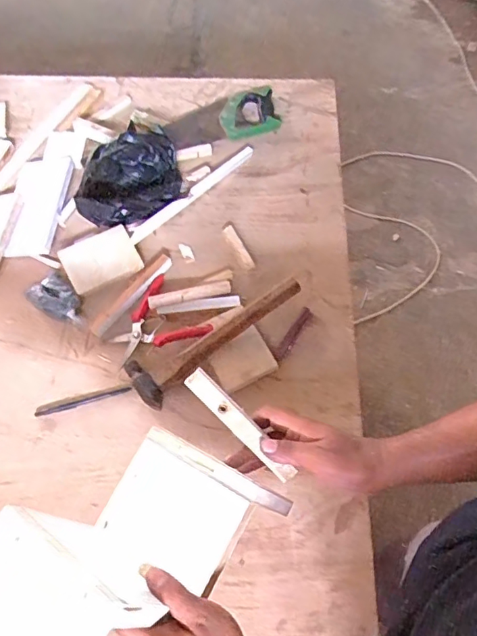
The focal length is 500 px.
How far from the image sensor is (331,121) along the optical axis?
1.028 metres

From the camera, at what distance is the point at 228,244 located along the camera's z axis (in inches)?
34.84

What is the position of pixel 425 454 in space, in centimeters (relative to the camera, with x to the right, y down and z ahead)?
(17.4, 12.6, 46.2)

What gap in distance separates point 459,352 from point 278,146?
3.035 feet

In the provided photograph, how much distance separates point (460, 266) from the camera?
167.2cm

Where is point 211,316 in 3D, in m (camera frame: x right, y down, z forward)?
(-0.045, -0.002, 0.821)

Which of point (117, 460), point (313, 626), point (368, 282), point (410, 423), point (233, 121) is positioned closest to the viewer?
point (313, 626)

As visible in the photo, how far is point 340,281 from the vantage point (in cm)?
86.2

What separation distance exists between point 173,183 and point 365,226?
3.267ft

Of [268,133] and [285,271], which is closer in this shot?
[285,271]

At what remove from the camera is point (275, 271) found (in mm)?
869

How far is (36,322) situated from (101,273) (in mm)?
133

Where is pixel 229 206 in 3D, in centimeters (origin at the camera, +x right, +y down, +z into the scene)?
(-1.7, -21.0, 94.0)

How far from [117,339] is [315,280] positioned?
1.138ft

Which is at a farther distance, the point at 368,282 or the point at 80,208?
the point at 368,282

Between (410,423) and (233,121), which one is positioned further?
(410,423)

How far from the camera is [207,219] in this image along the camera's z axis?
928 mm

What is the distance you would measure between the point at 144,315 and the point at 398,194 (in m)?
1.281

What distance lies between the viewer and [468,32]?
2051 mm

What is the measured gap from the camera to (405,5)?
90.05 inches

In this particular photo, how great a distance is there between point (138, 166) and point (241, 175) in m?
0.198

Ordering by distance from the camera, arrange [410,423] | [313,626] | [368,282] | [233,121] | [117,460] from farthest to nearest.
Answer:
[368,282] > [410,423] > [233,121] > [117,460] > [313,626]

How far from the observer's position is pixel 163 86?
1.077 meters
